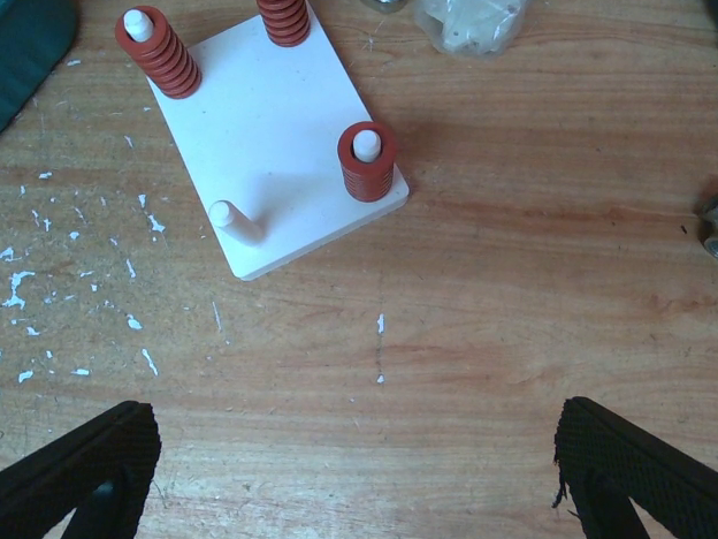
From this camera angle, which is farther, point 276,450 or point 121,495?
point 276,450

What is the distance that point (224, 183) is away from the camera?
281 millimetres

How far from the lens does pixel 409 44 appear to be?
0.307 meters

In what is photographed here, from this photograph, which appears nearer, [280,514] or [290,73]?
[280,514]

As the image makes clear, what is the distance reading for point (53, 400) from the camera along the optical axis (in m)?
0.279

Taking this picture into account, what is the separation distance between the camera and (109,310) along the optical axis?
11.29 inches

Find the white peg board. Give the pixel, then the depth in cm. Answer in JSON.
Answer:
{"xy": [265, 142], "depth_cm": 28.4}

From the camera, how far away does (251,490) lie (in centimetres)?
26.7

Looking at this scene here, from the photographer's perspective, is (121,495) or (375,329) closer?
(121,495)

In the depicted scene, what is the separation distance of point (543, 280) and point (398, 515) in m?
0.166

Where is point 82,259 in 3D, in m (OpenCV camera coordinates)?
(-0.184, -0.006, 0.292)

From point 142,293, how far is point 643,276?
0.318m

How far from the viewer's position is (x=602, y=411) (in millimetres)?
81

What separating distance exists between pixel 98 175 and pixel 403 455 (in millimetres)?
272

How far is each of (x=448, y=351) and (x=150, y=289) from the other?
0.638ft

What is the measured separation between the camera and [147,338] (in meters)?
0.283

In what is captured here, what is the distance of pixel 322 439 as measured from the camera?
27.0 cm

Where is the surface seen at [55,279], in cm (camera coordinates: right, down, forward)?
(-20.1, 0.7, 29.1)
